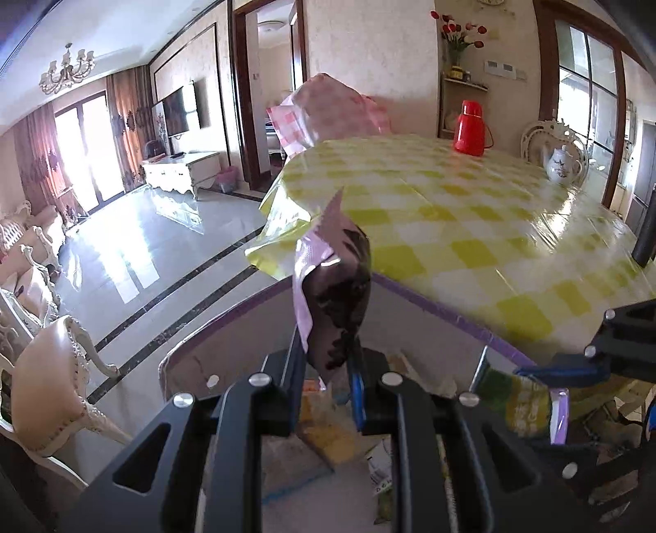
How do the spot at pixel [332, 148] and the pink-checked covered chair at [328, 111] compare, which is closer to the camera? The spot at pixel [332, 148].
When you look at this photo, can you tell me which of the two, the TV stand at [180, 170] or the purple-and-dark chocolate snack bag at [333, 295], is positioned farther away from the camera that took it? The TV stand is farther.
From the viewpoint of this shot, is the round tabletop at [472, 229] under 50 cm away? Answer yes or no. Yes.
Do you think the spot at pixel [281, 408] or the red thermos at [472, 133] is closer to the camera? That would be the spot at pixel [281, 408].
